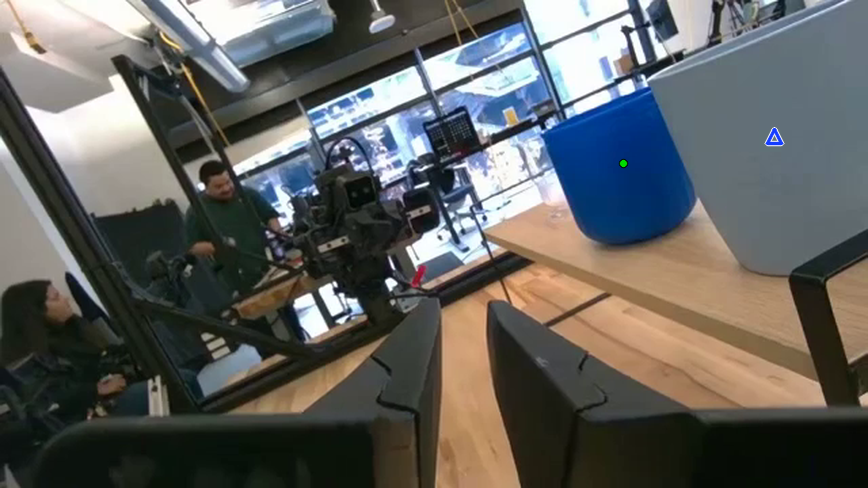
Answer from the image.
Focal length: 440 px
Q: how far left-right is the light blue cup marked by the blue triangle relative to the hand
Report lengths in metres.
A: right: 0.114
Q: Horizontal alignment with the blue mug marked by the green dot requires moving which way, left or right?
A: right
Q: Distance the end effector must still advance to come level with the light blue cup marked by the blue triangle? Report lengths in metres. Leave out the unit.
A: 0.068
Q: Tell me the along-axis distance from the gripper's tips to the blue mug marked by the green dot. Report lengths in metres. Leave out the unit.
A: 0.174
